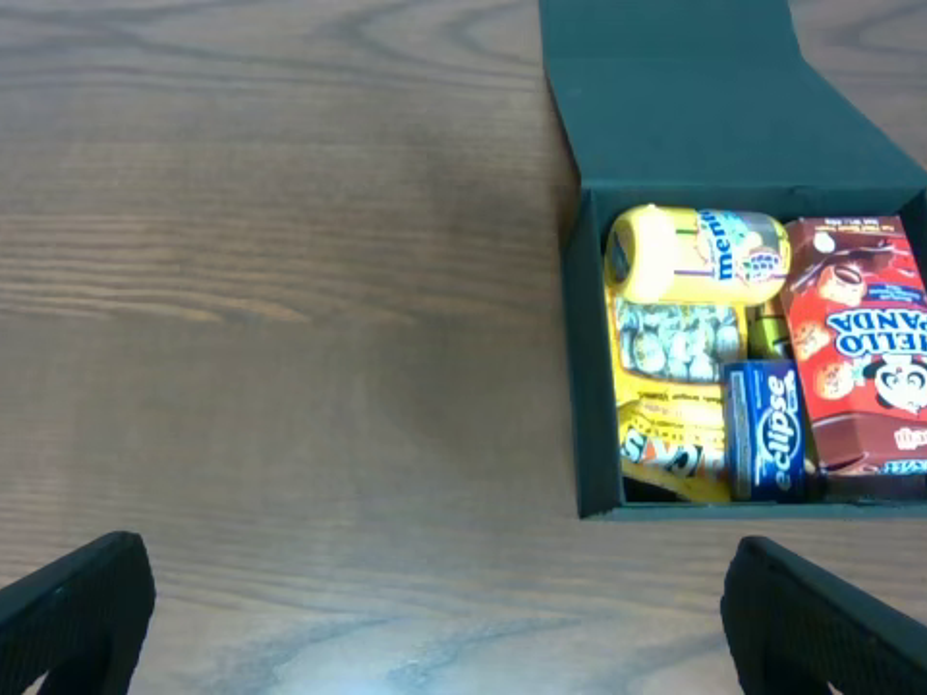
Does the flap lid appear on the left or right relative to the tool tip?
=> right
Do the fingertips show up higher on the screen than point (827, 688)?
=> yes
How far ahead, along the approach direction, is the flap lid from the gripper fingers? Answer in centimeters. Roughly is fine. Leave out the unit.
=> 38
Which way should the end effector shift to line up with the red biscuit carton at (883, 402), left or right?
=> right
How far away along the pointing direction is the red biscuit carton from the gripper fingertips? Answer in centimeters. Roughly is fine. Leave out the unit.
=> 20
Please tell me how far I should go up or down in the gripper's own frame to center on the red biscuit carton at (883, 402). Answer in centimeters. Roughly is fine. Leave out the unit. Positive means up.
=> -9
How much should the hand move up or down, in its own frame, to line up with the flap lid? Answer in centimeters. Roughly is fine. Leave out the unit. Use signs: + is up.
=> 3
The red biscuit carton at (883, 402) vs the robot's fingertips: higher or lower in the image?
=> higher
